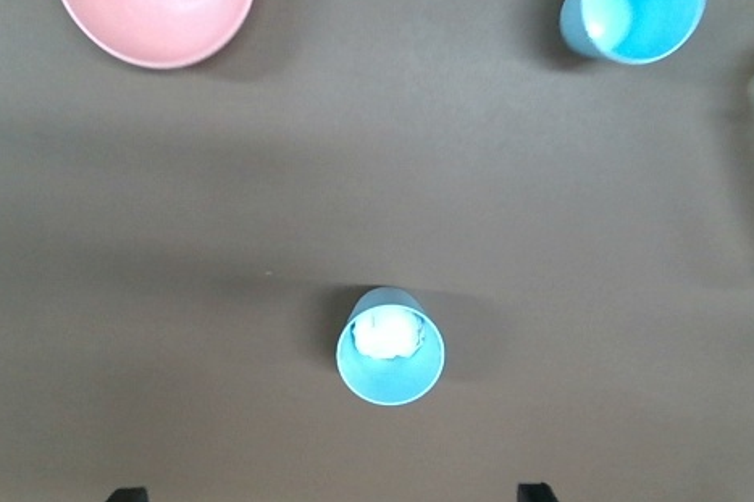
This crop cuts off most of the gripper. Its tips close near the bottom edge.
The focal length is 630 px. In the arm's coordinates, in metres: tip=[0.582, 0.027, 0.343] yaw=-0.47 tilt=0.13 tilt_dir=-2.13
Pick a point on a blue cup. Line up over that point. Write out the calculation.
Blue cup: pixel (633, 8)
Where the gripper would land: (363, 235)
Offset right in the image: about 0.202 m
Offset up in the image: about 0.168 m
Image right, in the arm's axes = (cos(yaw), sin(yaw)) = (cos(-0.47), sin(-0.47)) = (0.892, -0.453)
Image up, in the arm's axes = (-sin(yaw), cos(yaw)) = (0.453, 0.892)
Move = offset right * image right + offset up * image up = 0.202 * (0.892, -0.453) + 0.168 * (0.453, 0.892) = (0.256, 0.058) m
Target = tip + move = (0.582, 0.027) + (0.256, 0.058) = (0.838, 0.085) m
Length of the move = sqrt(0.256^2 + 0.058^2) = 0.262 m
Lined up before the move (within 0.02 m)? 0.262 >= 0.02, so no
